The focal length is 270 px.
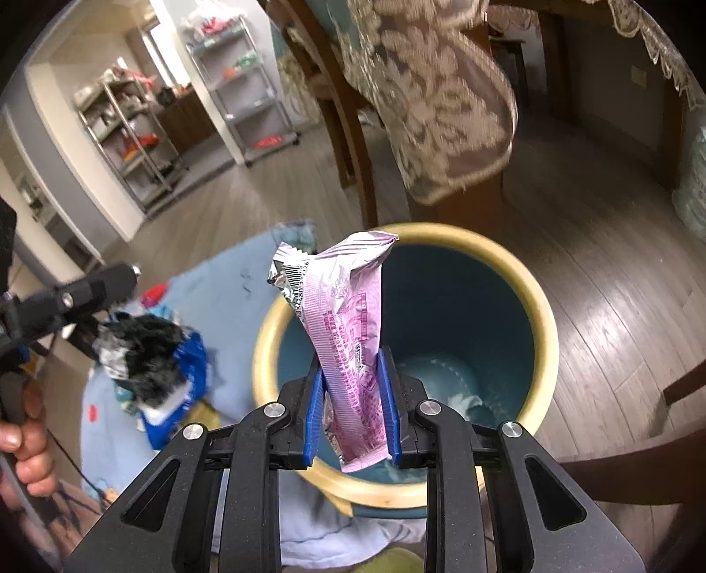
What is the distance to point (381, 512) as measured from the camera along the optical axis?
135mm

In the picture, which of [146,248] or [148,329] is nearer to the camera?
[148,329]

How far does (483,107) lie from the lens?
0.154m

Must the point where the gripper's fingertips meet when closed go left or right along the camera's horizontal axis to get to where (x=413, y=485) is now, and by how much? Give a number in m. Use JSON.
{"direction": "right", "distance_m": 0.038}

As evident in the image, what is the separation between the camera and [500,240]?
56.7 cm

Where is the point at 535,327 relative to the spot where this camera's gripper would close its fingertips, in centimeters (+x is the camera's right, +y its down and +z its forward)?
(14.5, -0.7, 5.3)

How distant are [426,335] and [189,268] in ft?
3.032

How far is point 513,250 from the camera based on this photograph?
540mm

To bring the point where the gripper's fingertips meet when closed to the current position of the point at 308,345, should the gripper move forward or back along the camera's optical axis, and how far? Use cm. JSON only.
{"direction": "forward", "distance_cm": 16.2}

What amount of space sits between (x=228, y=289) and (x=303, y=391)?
310mm

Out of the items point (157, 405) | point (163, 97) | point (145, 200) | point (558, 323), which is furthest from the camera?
point (163, 97)

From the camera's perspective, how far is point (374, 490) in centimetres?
14.4

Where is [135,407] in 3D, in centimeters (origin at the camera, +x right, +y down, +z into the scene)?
(-32.4, 17.3, 27.7)

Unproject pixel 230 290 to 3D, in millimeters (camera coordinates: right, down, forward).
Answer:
(-170, -1, 350)

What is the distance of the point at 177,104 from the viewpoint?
219.1 cm

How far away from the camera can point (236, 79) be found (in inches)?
42.87

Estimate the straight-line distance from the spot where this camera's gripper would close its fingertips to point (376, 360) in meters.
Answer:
0.018

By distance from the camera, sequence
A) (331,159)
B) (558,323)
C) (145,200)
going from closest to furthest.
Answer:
(558,323), (331,159), (145,200)

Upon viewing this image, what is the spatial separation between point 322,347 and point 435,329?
0.308 metres

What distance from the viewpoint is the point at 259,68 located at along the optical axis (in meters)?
1.089

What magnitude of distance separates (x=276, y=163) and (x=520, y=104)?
54.86 inches

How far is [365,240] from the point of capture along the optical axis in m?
0.109

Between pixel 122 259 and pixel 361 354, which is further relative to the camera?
pixel 122 259

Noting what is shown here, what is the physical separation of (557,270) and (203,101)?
1.828 meters

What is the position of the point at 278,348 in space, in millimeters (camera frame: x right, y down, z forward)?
(-72, 55, 249)

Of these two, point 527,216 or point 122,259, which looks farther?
point 122,259

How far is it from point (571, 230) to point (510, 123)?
560mm
